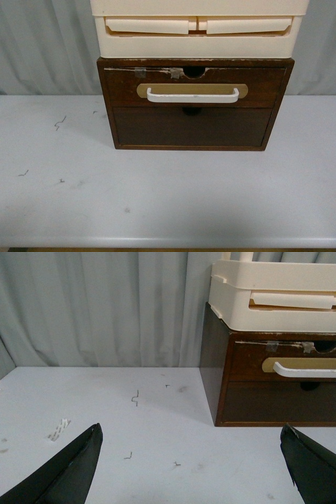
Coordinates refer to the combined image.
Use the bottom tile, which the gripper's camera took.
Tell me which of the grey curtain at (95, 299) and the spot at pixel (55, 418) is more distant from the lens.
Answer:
the grey curtain at (95, 299)
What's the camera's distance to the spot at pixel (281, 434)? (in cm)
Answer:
approximately 10.1 cm
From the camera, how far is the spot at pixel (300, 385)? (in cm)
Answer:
approximately 43.9 cm
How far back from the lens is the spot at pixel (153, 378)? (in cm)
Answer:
approximately 67.0 cm
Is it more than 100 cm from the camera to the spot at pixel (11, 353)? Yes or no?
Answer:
no
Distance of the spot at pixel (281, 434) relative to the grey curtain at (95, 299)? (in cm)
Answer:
approximately 59.7 cm
